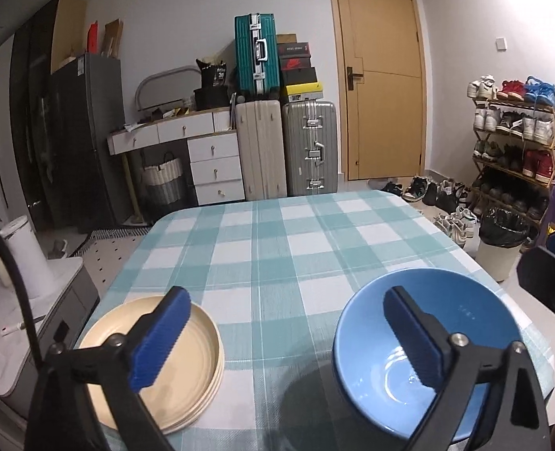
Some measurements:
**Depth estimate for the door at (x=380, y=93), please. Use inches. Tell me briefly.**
Measured from the camera, the door at (x=380, y=93) is 71.9 inches away.

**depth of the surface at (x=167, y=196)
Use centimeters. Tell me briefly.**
The surface at (x=167, y=196) lies at roughly 162.8 centimeters from the camera.

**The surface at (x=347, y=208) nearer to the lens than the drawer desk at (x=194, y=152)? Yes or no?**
yes

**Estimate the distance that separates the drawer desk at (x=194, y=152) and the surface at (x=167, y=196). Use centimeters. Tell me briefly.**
The distance from the drawer desk at (x=194, y=152) to the surface at (x=167, y=196) is 38.2 centimeters.

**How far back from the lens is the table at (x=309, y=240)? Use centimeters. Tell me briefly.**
Relative to the camera, the table at (x=309, y=240) sits at a depth of 47.9 centimeters.

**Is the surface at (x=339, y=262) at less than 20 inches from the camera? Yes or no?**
yes

